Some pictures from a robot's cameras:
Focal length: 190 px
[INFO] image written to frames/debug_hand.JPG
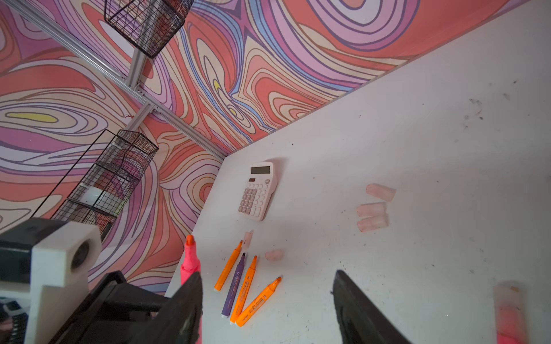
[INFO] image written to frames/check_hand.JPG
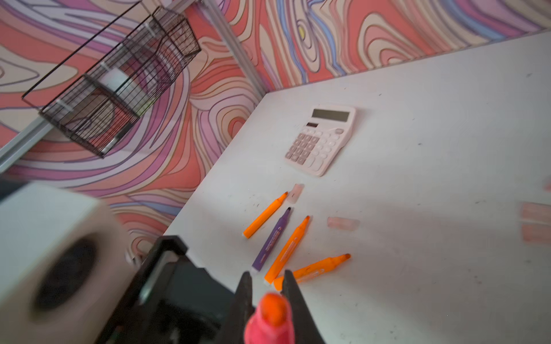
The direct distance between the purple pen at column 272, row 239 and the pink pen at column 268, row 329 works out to 28.7 cm.
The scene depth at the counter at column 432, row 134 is 29.9 cm.
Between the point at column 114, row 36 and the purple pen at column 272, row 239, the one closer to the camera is the purple pen at column 272, row 239.
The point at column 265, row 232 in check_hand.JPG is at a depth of 37.4 cm.
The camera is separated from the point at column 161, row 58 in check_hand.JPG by 57.4 cm.
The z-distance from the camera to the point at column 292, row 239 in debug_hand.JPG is 37.8 cm.
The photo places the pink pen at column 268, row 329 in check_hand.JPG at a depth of 6.1 cm.
